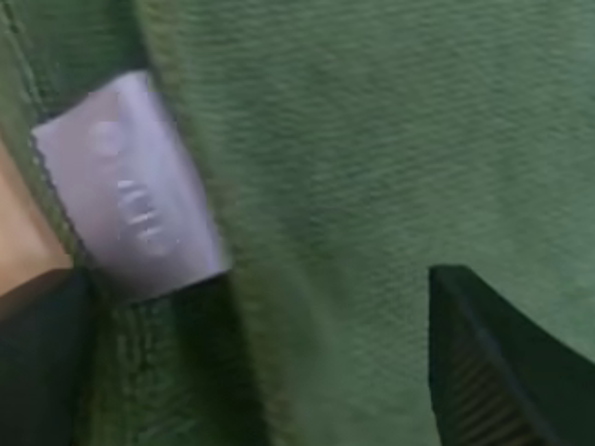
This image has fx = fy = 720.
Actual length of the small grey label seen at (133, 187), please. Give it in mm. 36 mm.
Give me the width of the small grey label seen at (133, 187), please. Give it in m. 0.022 m.
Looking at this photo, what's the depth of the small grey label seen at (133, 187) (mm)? 122 mm.
